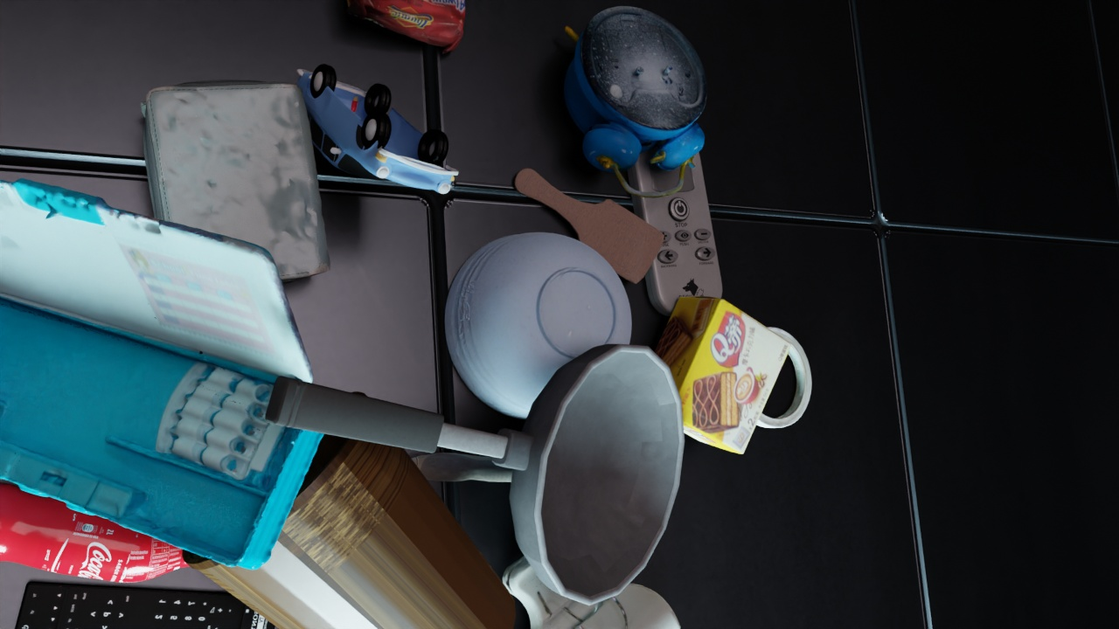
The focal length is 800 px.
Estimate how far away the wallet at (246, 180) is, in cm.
51.8
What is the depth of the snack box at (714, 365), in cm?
66.6
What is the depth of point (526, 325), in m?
0.567
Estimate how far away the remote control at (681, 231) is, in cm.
70.7
